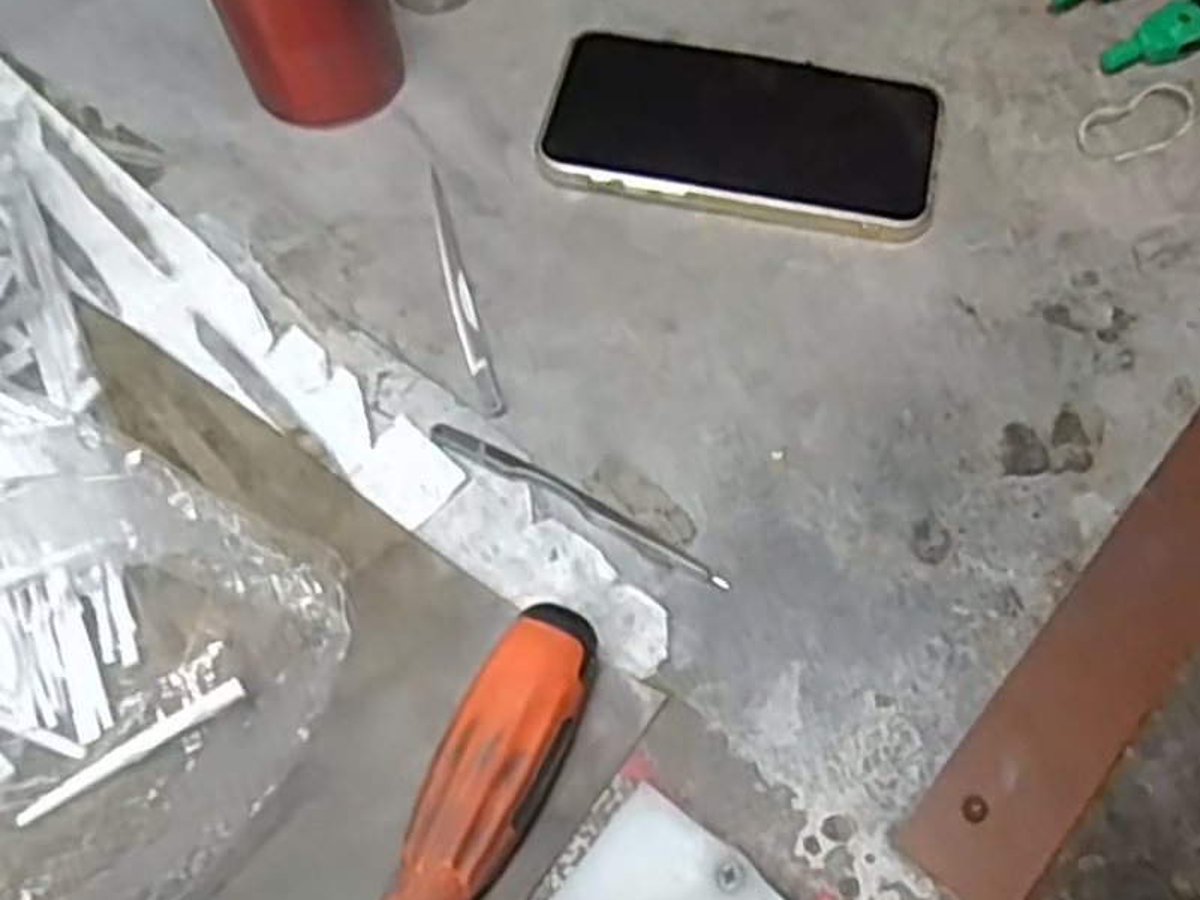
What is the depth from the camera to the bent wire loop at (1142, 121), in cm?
44.8
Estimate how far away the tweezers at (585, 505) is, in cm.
36.7
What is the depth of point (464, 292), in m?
0.402
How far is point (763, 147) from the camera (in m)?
0.433
